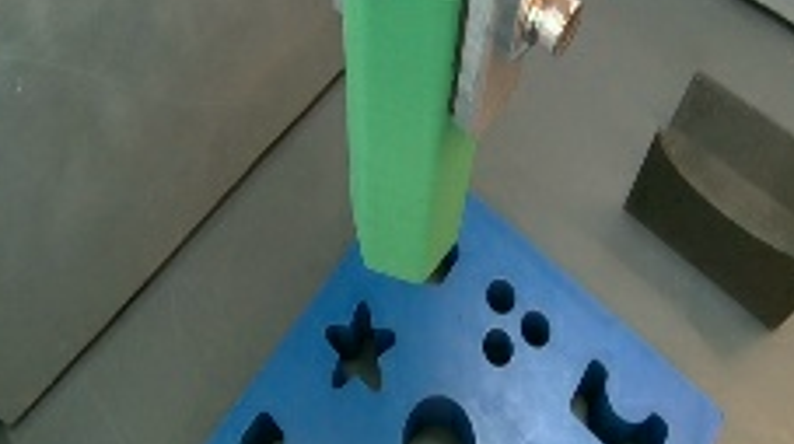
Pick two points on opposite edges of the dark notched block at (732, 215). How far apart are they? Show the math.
True size: about 11.7 cm
Opposite edges: (696, 264), (793, 136)
Size in the image = sqrt((793 - 696)^2 + (264 - 136)^2) = 161 px
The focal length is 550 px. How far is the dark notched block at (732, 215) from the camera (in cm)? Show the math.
Depth = focal length * true size / size in the image = 550 * 11.7 / 161 = 40.0 cm
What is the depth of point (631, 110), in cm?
48.2
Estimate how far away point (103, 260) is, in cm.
40.4
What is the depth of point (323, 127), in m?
0.491
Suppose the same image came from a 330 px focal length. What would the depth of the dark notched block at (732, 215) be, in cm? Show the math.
Depth = focal length * true size / size in the image = 330 * 11.7 / 161 = 24.0 cm
